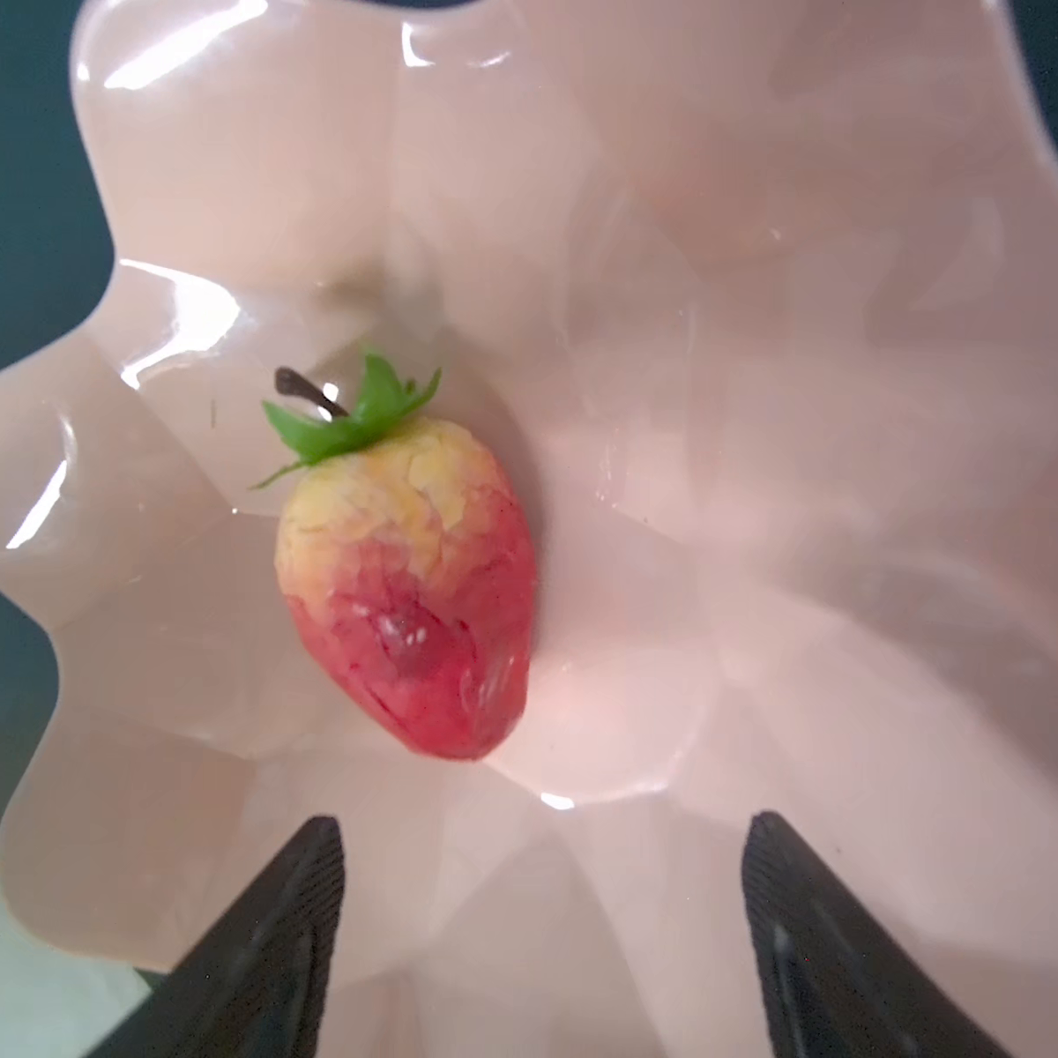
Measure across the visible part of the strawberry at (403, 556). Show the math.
Physical size ≈ 8.0 cm
Edges: (372, 354), (435, 755)
Size in pixels = √((435 - 372)² + (755 - 354)²) = 406 px
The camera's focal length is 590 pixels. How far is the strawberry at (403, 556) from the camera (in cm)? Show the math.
Distance from the camera = focal length · physical size / size in pixels = 590 · 8.0 / 406 = 11.6 cm
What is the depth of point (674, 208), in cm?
10.9
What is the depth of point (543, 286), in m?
0.121
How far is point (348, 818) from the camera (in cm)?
16.7
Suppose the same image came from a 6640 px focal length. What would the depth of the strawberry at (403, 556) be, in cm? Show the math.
Distance from the camera = focal length · physical size / size in pixels = 6640 · 8.0 / 406 = 130.8 cm
